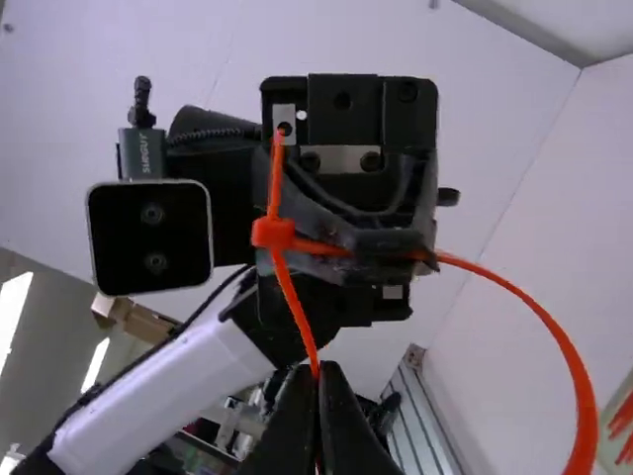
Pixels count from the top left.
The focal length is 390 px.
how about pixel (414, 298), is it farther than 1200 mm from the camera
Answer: no
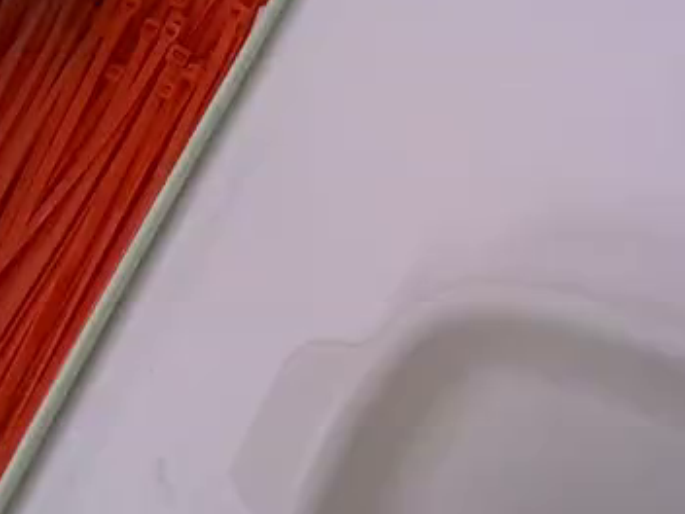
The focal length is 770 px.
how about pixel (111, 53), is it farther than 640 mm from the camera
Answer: no
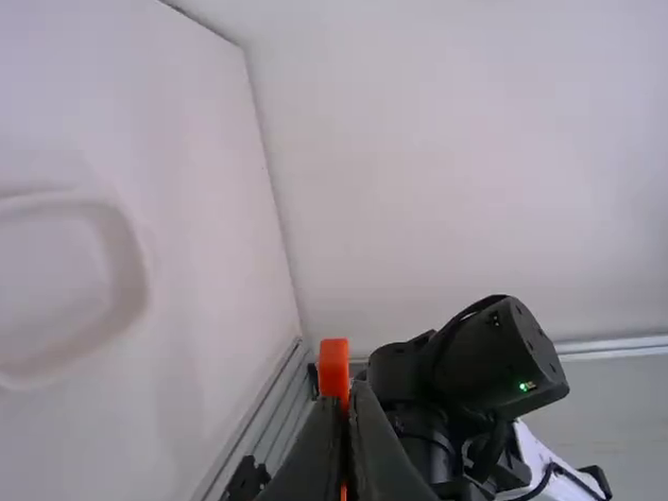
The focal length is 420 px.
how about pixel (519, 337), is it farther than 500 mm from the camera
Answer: no
